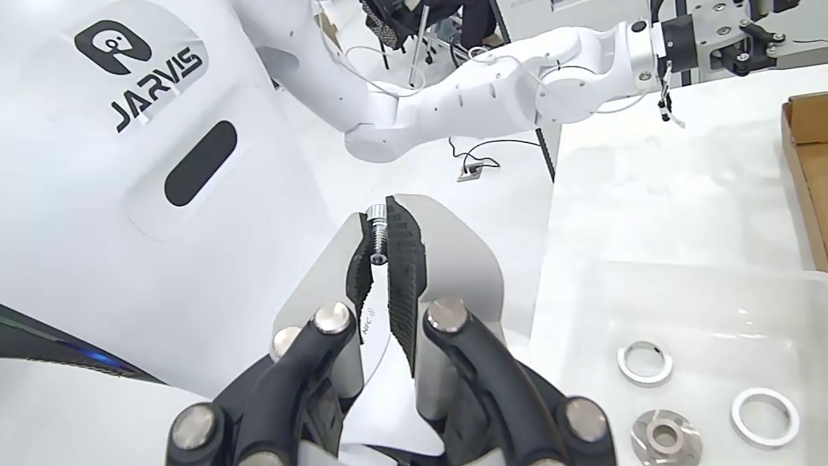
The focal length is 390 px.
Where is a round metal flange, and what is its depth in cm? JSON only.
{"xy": [666, 441], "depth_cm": 32.1}
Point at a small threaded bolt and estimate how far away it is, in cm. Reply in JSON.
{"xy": [377, 214], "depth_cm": 13.0}
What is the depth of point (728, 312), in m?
0.363
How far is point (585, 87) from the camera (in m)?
0.420
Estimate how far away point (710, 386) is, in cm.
34.0
